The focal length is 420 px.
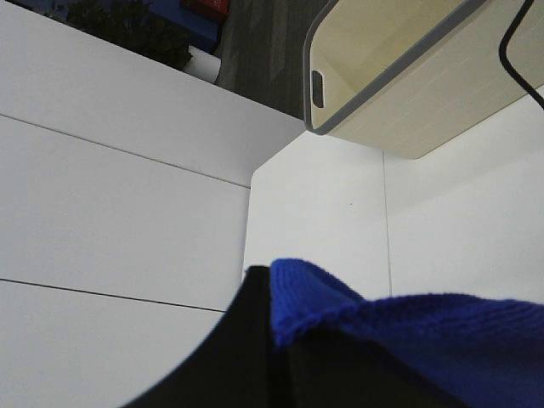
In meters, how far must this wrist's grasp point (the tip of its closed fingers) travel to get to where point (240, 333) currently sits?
0.040

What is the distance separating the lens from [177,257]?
1.189 m

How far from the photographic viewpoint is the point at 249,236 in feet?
4.194

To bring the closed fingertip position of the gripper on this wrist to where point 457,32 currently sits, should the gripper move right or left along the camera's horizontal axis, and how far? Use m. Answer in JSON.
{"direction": "right", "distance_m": 0.205}

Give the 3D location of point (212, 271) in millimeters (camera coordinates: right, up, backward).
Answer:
(-168, -252, -1226)

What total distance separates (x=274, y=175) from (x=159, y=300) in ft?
1.541

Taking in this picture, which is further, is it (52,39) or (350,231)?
(52,39)

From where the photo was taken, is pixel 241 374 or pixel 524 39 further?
pixel 524 39

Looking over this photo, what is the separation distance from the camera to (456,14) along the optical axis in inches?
17.53

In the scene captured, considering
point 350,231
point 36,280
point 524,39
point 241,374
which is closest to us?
point 241,374

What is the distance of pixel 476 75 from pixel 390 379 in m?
0.552

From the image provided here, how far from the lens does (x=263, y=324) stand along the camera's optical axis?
8.5 centimetres

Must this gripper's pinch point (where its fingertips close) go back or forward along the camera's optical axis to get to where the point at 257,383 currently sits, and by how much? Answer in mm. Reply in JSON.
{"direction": "back", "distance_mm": 56}

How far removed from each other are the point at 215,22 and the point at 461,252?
468.0 cm

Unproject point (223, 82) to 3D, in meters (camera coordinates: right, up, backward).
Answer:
(-0.495, 1.096, -4.484)

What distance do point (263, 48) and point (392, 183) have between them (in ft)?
10.367

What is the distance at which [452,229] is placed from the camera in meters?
0.636

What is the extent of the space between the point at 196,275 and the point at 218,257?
0.088m

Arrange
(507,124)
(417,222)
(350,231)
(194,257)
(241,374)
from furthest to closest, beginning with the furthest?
(194,257) > (350,231) > (417,222) > (507,124) > (241,374)

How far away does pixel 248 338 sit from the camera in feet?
0.260

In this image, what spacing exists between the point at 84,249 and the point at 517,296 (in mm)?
956

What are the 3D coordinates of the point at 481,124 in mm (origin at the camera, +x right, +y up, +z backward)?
(319, 92, -639)

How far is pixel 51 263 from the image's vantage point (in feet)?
3.374

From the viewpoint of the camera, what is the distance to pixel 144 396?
0.201ft

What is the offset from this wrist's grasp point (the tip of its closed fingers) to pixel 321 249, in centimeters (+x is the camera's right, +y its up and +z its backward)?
(11.3, -10.9, -80.3)

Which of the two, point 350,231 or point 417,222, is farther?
point 350,231

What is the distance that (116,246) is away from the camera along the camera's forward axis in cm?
111.9
